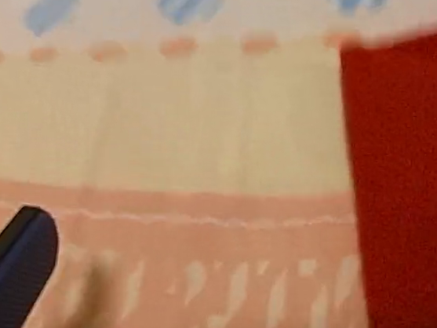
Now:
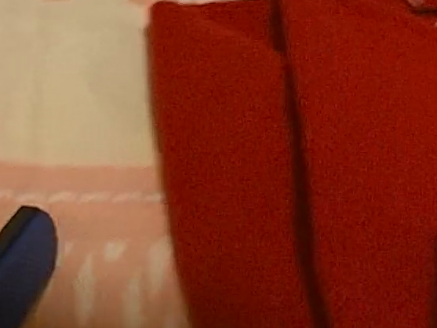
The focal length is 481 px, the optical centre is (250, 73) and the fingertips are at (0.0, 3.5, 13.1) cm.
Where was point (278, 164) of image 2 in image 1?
out of view
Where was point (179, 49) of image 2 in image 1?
[368, 83]
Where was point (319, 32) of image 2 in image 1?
out of view
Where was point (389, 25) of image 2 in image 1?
out of view
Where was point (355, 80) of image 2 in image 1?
out of view
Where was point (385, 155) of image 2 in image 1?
out of view
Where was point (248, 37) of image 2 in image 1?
[432, 63]
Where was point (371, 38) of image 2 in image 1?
out of view
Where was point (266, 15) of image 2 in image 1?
out of view
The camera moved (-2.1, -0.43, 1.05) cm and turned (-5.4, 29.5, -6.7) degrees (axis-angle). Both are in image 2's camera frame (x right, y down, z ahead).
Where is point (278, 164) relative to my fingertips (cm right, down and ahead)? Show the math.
Same point in image 1: out of view, so can't triangulate
Estimated depth ≈ 13.1 cm
Right of the camera = (x - centre x) * depth / focal length = (278 - 250) * 13.1 / 481 = 0.8 cm
Down from the camera = (y - centre y) * depth / focal length = (164 - 73) * 13.1 / 481 = 2.5 cm
Offset = (right, down, depth) - fingertips = (0.8, 2.5, 13.1) - (0.0, 3.5, 13.1) = (0.8, -1.0, 0.0) cm
Between the fingers? yes
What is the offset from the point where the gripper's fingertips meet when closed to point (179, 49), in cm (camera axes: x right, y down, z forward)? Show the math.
Same point in image 1: (368, 83)
Lens distortion: small
Corrected for the turn = (368, 83) rotated by (5.4, -29.5, 6.7) degrees = (116, 36)
Parallax in x = 116 - 179 = -63 px
Pixels from centre = 116 - 250 = -134 px
Depth = (focal length * move right - pixels from centre * move ahead) / parallax = (481 * (-2.1) - (-134) * 1.05) / (-63) = (-1010.1 - (-140.7)) / (-63) = -869.4 / (-63) = 13.8 cm
Right of the camera = (x - centre x) * depth / focal length = (179 - 250) * 13.8 / 481 = -2.0 cm
Down from the camera = (y - centre y) * depth / focal length = (49 - 73) * 13.8 / 481 = -0.7 cm
Offset = (right, down, depth) - fingertips = (-2.0, -0.7, 13.8) - (0.0, 3.5, 13.1) = (-2.0, -4.2, 0.7) cm
Between the fingers? no
